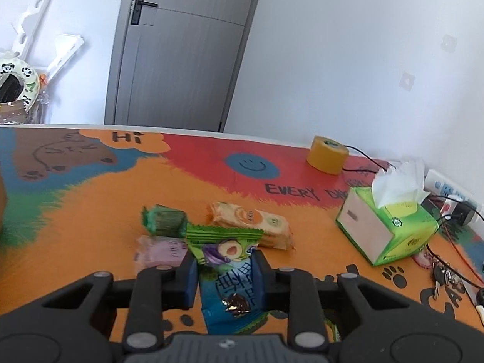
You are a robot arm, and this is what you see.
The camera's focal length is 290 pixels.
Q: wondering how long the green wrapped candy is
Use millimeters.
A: 43 mm
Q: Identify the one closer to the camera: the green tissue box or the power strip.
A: the green tissue box
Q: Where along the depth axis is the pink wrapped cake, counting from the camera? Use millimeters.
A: 229 mm
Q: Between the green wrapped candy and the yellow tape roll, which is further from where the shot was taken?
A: the yellow tape roll
